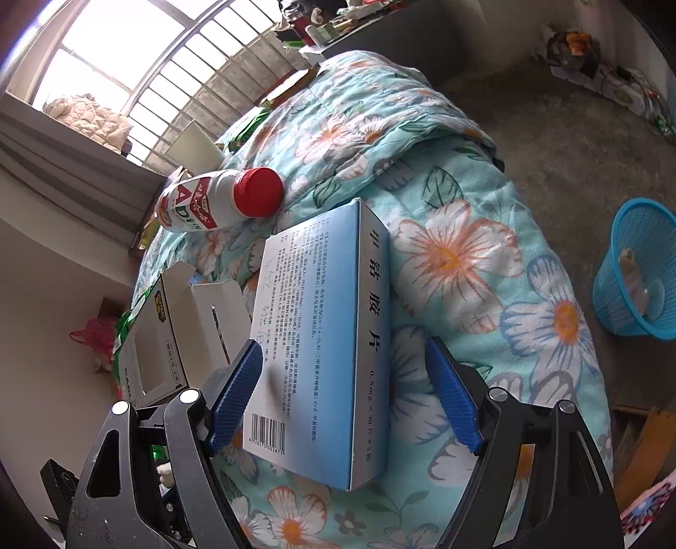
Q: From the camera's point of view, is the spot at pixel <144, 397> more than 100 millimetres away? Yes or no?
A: yes
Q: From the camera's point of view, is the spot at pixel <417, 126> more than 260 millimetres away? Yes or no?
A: no
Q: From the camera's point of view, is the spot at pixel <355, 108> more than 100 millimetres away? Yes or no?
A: yes
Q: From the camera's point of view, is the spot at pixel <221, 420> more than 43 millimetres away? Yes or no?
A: yes
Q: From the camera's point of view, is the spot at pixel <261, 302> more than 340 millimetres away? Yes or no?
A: no
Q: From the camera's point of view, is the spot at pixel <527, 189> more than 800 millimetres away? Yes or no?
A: no
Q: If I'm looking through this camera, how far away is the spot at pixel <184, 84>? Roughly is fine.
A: 1323 millimetres
